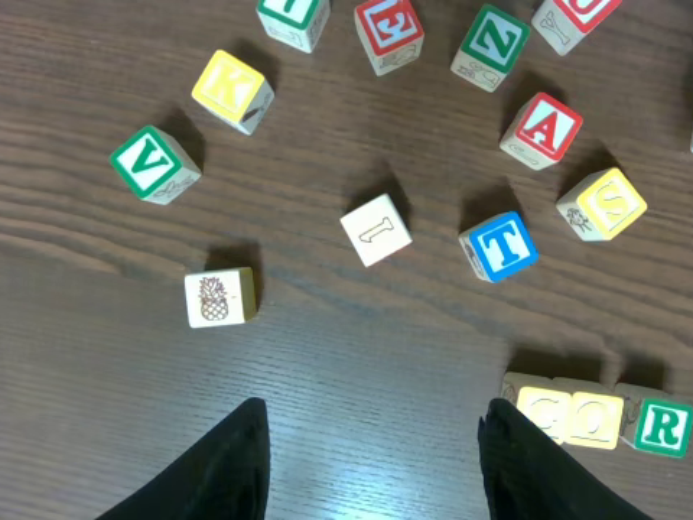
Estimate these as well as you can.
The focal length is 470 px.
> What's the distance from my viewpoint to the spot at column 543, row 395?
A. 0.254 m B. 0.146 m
A.
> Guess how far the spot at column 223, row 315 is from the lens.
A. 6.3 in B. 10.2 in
B.
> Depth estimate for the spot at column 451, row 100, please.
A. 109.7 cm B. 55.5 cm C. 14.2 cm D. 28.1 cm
D.
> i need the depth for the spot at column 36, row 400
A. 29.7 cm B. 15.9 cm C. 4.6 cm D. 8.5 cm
A.
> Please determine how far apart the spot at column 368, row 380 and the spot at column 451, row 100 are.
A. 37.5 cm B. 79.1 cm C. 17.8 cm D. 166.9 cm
C.
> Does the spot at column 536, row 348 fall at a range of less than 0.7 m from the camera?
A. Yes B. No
A.
